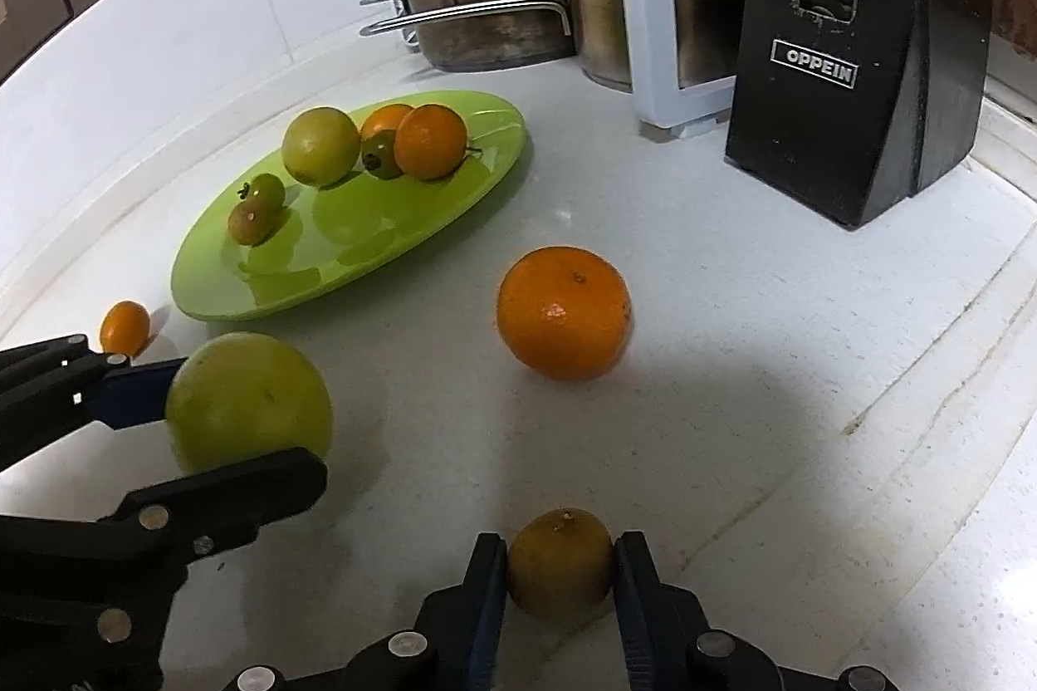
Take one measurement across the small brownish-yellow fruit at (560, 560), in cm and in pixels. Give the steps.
Real size ≈ 2.6 cm
Endpoints: (560, 509), (560, 622)
Size in the image = 622 − 509 = 113 px
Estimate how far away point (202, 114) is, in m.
0.373
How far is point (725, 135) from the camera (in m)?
0.251
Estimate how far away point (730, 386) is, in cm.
15.6
